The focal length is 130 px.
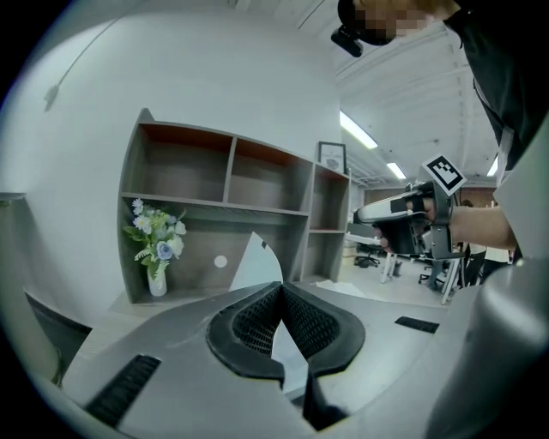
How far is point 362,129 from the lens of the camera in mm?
1552

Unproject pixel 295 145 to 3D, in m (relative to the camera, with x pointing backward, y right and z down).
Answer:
(-0.589, 0.084, -0.360)

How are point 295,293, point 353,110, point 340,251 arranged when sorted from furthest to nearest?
point 353,110 → point 340,251 → point 295,293

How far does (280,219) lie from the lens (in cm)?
57.8

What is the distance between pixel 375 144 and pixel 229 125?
253.7 cm

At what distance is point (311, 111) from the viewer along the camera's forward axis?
2.047 ft

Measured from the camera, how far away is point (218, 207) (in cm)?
36.6

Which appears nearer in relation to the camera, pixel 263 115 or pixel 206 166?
pixel 206 166

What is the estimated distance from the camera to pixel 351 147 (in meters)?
2.74

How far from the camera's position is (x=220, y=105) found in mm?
413

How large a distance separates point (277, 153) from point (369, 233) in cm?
262.5

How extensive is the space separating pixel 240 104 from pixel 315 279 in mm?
923

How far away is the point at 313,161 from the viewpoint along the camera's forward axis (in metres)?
0.48

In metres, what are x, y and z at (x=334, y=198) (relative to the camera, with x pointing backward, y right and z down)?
(-0.683, 0.314, -0.109)

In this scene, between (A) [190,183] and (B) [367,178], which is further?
(B) [367,178]

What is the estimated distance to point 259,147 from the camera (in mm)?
413

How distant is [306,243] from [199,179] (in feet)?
1.55
